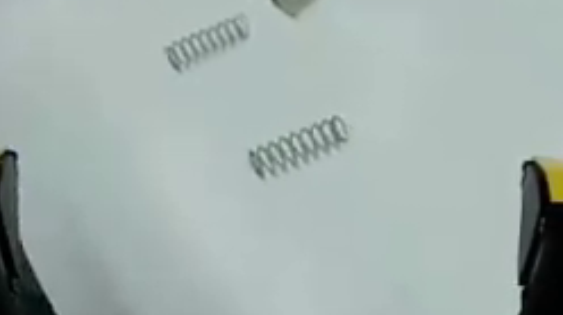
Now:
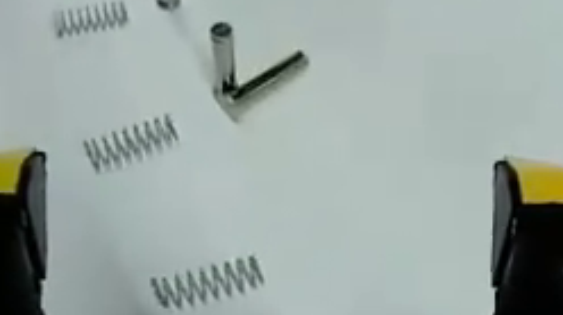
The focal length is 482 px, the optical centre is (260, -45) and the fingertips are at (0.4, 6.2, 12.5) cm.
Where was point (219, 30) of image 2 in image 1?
out of view
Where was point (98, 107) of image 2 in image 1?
[170, 21]
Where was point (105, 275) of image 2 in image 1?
[194, 160]
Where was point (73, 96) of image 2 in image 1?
[145, 17]
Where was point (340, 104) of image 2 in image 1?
out of view
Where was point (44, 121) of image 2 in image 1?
[120, 41]
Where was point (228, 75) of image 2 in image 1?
out of view
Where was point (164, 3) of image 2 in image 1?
out of view
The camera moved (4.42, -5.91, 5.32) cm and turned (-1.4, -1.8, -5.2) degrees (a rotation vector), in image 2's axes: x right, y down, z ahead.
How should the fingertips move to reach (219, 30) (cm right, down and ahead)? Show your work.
Same point in image 1: out of view, so can't triangulate
Depth ≈ 24.2 cm
Right of the camera = (x - centre x) · depth / focal length = (219 - 260) · 24.2 / 482 = -2.1 cm
Down from the camera = (y - centre y) · depth / focal length = (30 - (-45)) · 24.2 / 482 = 3.8 cm
Offset = (right, down, depth) - fingertips = (-2.1, 3.8, 24.2) - (0.4, 6.2, 12.5) = (-2.5, -2.4, 11.7) cm
Would closing now pinch that exact spot? no
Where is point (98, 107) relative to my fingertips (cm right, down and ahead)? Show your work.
Same point in image 1: (170, 21)
Lens distortion: too large to triangulate
Depth ≈ 26.6 cm
Right of the camera ≈ -9.7 cm
Down from the camera ≈ 9.1 cm
Offset = (right, down, depth) - fingertips = (-9.7, 9.1, 26.6) - (0.4, 6.2, 12.5) = (-10.1, 2.9, 14.1) cm
Would closing now pinch that exact spot? no
